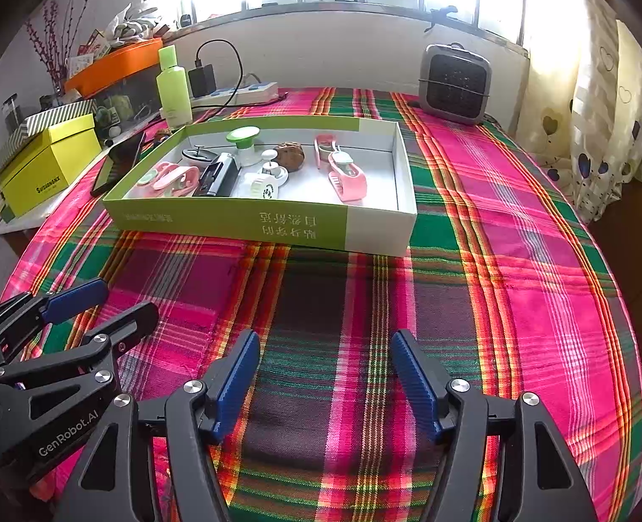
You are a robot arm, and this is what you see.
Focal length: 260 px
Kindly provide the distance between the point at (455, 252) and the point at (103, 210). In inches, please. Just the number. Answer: 13.6
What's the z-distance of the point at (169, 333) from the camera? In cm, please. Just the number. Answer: 12.5
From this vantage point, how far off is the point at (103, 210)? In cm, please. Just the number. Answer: 21.3
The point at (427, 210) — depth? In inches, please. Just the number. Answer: 7.4
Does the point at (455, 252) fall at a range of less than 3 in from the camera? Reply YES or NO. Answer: NO
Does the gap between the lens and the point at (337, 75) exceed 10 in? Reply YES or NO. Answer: YES
